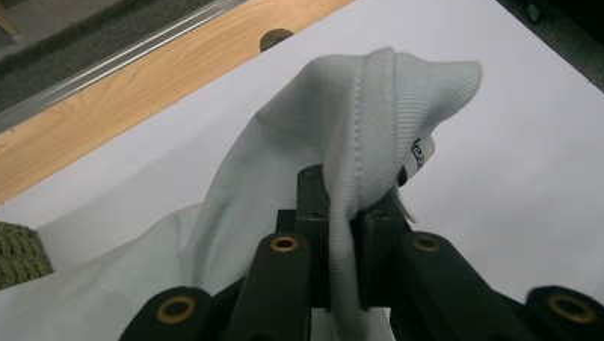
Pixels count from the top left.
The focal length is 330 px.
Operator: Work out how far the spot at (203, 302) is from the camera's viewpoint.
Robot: approximately 6.0 cm
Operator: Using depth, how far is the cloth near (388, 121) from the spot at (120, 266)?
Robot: approximately 25.8 cm
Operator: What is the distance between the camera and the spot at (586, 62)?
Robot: approximately 111.5 cm
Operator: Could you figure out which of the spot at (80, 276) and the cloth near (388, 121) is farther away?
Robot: the spot at (80, 276)
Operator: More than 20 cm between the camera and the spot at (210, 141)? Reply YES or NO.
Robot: YES
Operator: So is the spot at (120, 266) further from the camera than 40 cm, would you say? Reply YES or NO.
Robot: NO
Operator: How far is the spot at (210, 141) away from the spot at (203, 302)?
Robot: approximately 30.3 cm
